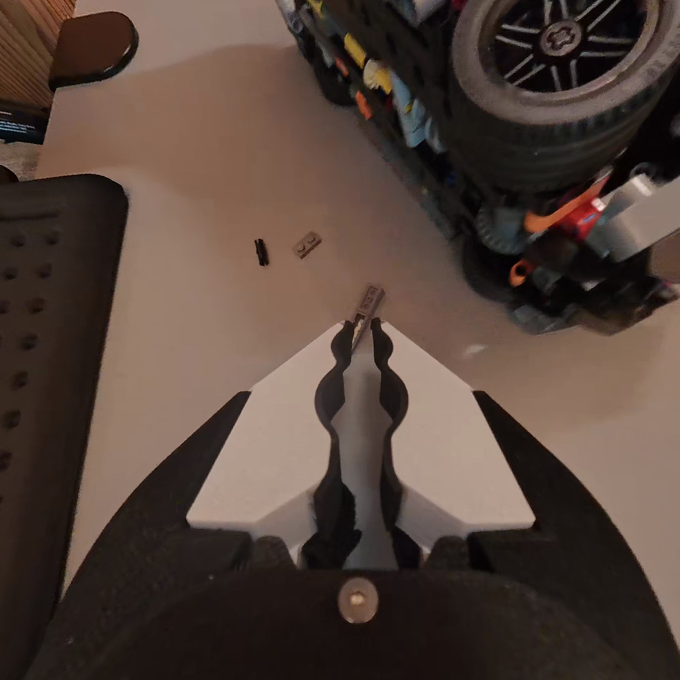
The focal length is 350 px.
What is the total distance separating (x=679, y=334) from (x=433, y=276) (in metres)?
0.119

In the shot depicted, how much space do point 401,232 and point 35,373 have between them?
0.217 metres

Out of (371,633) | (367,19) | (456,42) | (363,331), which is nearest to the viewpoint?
(371,633)

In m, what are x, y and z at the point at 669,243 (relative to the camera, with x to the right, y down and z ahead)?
(0.069, -0.020, 0.069)

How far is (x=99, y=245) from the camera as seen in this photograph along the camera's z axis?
0.754 ft

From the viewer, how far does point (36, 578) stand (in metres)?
0.181

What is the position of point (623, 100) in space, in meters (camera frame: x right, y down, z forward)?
(0.051, -0.042, 0.061)

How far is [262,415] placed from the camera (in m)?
0.087

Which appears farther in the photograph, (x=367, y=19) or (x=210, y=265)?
(x=210, y=265)

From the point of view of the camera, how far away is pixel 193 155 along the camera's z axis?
0.817 ft

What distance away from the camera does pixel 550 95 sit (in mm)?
66

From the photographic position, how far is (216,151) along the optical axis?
0.806 feet

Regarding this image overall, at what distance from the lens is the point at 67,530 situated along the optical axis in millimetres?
194

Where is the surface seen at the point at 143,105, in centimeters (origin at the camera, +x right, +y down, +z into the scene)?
(-13.8, -16.6, 27.1)

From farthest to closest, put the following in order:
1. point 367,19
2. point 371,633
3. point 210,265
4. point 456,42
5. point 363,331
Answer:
1. point 210,265
2. point 363,331
3. point 367,19
4. point 456,42
5. point 371,633

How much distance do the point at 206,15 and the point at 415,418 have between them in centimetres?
34.5

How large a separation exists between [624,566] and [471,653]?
3.2cm

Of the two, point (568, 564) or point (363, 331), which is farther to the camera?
point (363, 331)

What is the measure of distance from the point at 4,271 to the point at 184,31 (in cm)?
21.4

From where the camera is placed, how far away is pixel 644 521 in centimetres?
13.9

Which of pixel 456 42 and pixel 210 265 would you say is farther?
pixel 210 265

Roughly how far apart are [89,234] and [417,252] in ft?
0.648

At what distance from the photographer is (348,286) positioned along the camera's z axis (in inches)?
7.86
